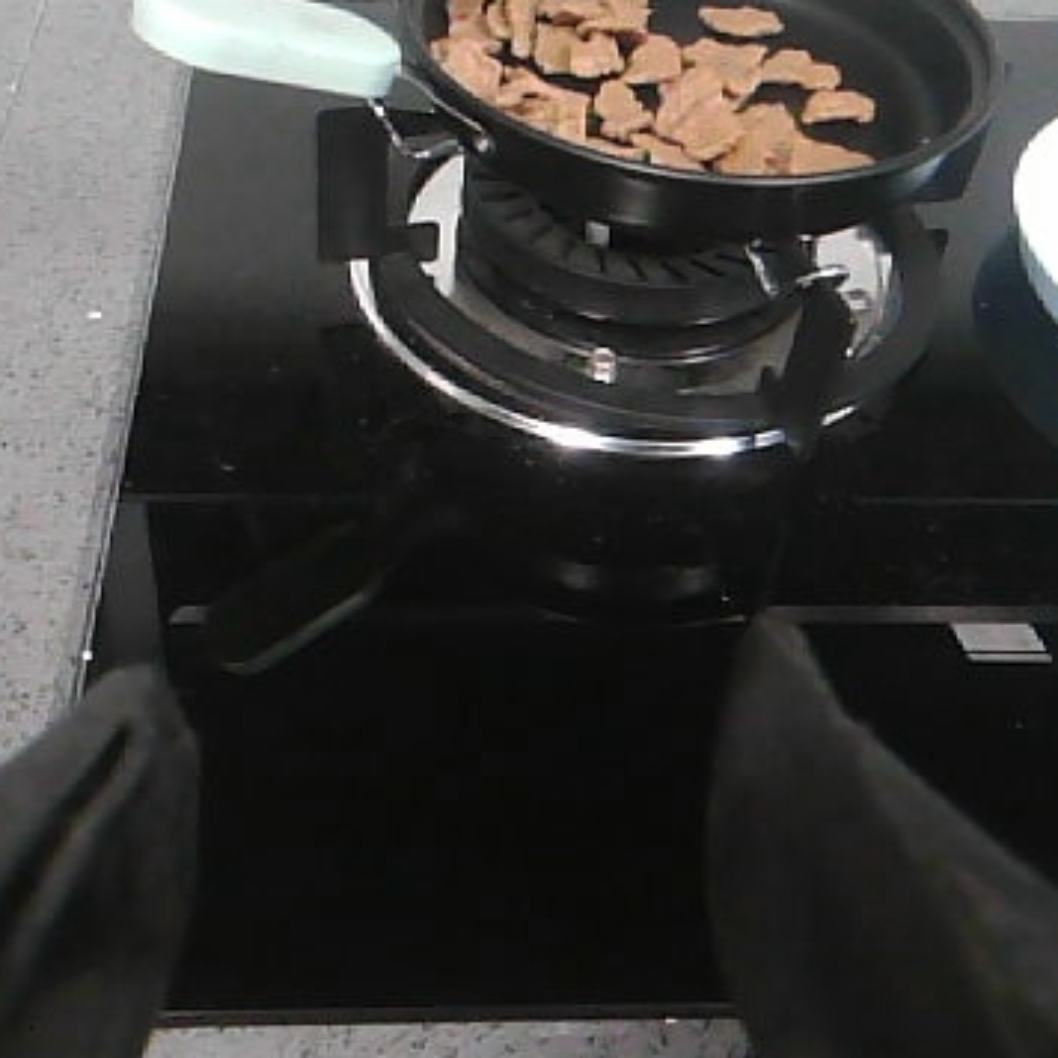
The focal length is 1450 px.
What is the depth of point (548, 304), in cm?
41.5
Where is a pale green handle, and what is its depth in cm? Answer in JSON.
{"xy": [215, 25], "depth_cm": 31.9}
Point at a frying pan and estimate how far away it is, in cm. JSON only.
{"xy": [854, 1], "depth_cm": 44.5}
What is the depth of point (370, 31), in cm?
34.9
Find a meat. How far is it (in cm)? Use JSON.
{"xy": [741, 22], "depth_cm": 44.7}
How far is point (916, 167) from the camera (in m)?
0.358
